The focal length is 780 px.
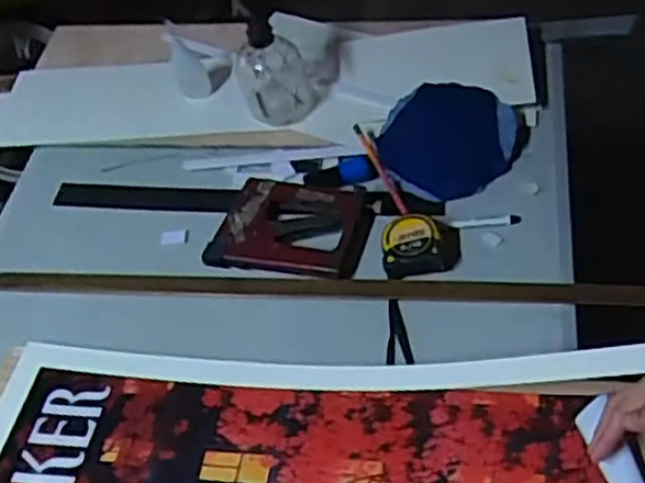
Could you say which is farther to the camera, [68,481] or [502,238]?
[502,238]

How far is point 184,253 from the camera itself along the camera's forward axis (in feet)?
3.052

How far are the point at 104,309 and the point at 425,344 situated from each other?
0.360 m

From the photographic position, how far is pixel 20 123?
1.141 metres

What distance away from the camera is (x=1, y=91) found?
115.5cm

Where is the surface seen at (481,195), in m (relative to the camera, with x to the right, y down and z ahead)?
(0.189, -0.054, 0.910)

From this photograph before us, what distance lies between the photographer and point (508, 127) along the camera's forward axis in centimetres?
95.9

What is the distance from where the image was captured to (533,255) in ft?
2.809

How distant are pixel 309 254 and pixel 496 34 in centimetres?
38.7

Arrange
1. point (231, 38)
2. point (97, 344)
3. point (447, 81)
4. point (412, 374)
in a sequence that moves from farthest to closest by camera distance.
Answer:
1. point (231, 38)
2. point (447, 81)
3. point (97, 344)
4. point (412, 374)

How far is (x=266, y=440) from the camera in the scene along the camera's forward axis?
0.767 metres

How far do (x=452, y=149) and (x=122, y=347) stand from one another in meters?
0.448

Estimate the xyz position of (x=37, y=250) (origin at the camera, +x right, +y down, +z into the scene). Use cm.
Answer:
(-33.4, 1.1, 97.0)

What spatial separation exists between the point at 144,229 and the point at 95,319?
135 millimetres

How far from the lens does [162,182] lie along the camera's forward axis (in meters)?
1.014

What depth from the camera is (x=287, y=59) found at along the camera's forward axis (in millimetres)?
1018

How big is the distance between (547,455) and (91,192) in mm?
648

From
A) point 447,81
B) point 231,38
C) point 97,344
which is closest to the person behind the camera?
point 97,344

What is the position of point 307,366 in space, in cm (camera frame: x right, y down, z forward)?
(-1.5, 12.7, 80.2)

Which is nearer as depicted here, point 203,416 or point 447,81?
point 203,416

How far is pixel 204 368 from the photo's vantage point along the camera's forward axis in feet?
2.712

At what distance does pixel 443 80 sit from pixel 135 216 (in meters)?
0.422

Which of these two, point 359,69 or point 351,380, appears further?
point 359,69
